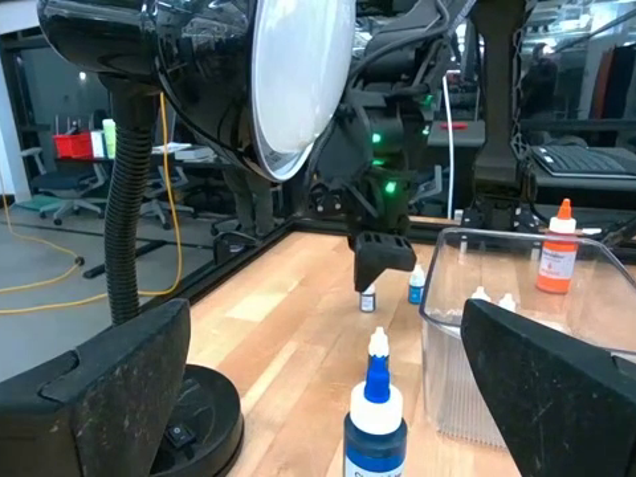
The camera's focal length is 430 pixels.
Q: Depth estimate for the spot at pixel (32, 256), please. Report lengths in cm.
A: 216.6 centimeters
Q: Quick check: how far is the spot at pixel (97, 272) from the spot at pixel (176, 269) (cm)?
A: 36.9 centimeters
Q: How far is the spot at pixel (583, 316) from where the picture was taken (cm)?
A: 45.7 centimeters
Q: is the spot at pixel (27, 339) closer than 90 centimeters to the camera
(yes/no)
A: no
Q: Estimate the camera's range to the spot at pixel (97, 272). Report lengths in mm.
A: 1953 millimeters
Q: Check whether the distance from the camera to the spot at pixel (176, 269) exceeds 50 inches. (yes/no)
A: yes
